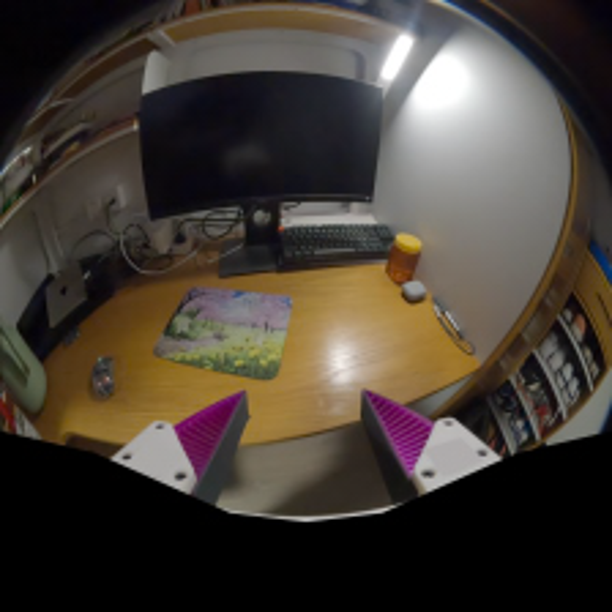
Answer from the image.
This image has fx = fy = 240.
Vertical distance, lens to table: 374 mm
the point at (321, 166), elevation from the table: 270 mm
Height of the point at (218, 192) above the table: 219 mm
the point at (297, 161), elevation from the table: 280 mm
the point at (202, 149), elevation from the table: 325 mm
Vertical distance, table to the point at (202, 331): 0 mm
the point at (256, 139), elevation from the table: 333 mm
